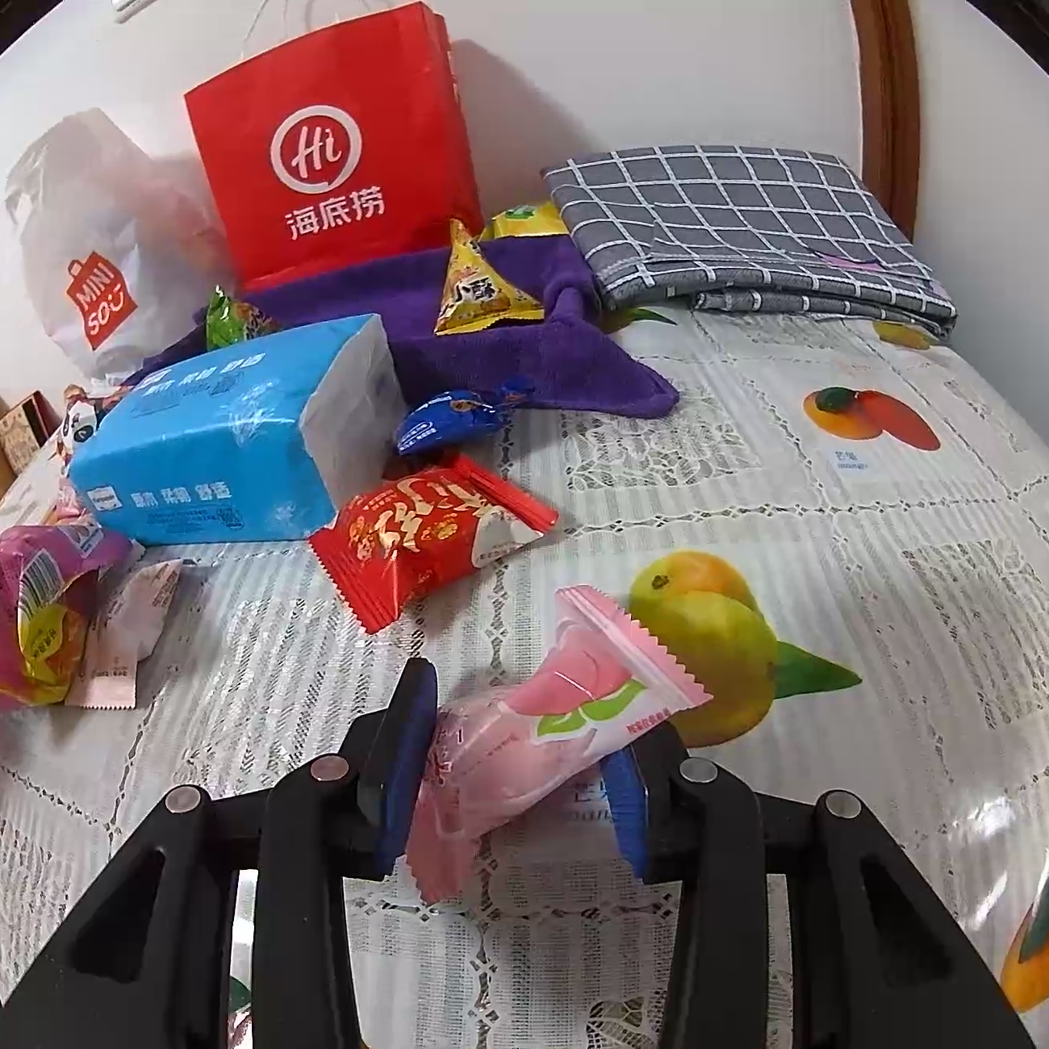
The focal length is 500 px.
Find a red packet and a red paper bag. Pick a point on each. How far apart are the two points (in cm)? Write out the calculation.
Red packet: at (432, 526), depth ≈ 14.5 cm
Red paper bag: at (333, 147), depth ≈ 28.9 cm
Gap in the image plane ≈ 34.5 cm
Depth gap = 28.9 - 14.5 = 14.4 cm
Total distance = √(gap in the image plane² + depth gap²) = √(34.5² + 14.4²) = 37.4 cm
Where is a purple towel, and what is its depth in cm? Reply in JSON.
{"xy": [571, 362], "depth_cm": 20.6}
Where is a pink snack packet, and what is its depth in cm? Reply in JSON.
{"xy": [607, 683], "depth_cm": 9.5}
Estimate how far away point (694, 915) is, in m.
0.047
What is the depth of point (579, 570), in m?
0.156
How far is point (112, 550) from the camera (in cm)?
17.2
